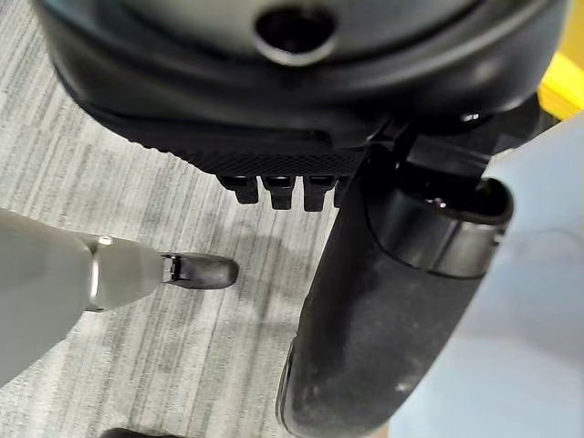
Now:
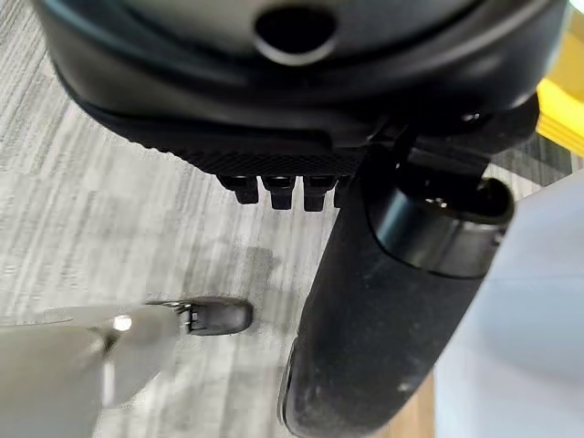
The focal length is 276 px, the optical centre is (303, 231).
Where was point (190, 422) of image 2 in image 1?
[173, 364]
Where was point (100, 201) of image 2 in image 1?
[97, 154]
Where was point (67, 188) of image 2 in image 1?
[65, 140]
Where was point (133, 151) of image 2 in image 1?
hidden
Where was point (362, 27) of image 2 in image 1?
on the gripper
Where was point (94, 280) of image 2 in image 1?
[89, 229]
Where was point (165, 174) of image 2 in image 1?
hidden
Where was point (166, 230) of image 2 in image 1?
[158, 186]
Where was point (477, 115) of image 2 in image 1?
on the gripper
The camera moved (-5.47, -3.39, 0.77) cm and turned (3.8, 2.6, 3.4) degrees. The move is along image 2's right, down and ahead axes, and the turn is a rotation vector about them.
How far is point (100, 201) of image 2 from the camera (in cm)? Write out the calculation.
Match in image 1: (97, 154)
Lens distortion: small
With the camera's turn undone = (97, 154) rotated by (-3.8, -2.6, -3.4) degrees = (76, 184)
Shift in x = 76 − 100 = -24 px
Pixels from centre = 76 − 303 = -227 px
Depth = (focal length × move right − pixels from centre × move ahead) / shift = (276 × (-5.47) − (-227) × 0.77) / (-24) = (-1509.72 − (-174.79)) / (-24) = -1334.93 / (-24) = 55.6 cm
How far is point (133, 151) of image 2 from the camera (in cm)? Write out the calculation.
Match in image 1: hidden, so can't triangulate
Depth by eye ≈ 57.7 cm
